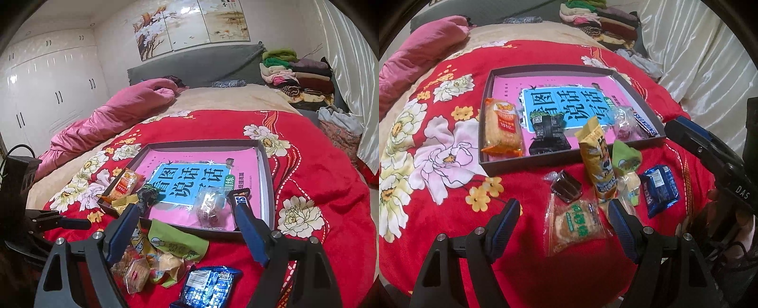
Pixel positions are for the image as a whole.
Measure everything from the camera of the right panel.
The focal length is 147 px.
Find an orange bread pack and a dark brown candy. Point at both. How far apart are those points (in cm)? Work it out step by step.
Orange bread pack: pixel (502, 129), depth: about 15.8 cm
Dark brown candy: pixel (567, 186), depth: about 15.6 cm
Offset across the image: about 10.0 cm
Depth offset = 15.8 - 15.6 = 0.2 cm
Distance = sqrt(offset across the image^2 + depth offset^2) = sqrt(10.0^2 + 0.2^2) = 10.0 cm
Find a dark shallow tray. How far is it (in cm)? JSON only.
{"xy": [531, 161], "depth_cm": 15.4}
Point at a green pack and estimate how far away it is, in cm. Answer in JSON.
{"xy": [625, 157], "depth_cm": 17.0}
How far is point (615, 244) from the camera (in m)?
0.147
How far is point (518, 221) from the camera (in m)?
0.141
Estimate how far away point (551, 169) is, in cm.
17.1
